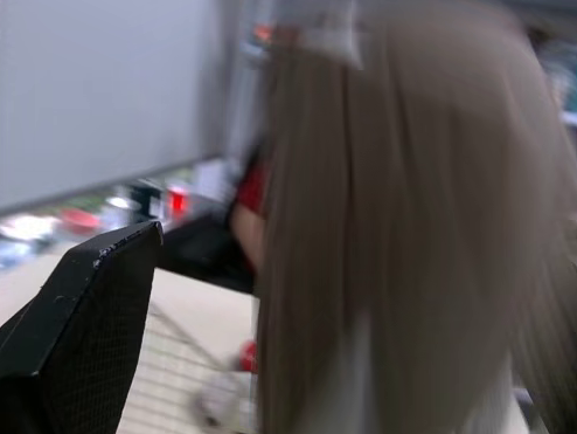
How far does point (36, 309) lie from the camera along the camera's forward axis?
6.5 cm

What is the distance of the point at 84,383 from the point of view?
0.067 metres

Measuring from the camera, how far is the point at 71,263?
73mm

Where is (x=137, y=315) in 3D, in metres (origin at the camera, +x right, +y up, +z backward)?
(-0.029, -0.019, -0.088)

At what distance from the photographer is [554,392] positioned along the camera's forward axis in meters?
0.080

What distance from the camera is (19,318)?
0.211 ft

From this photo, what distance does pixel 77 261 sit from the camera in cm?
7.4

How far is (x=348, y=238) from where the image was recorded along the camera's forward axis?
8.8cm

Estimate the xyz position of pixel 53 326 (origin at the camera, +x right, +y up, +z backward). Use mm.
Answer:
(-32, -15, -62)

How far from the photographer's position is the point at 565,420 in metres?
0.078

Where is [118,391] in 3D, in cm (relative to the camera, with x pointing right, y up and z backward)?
(-2.9, -3.0, -7.9)

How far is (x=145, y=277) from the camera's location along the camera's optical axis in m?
0.093
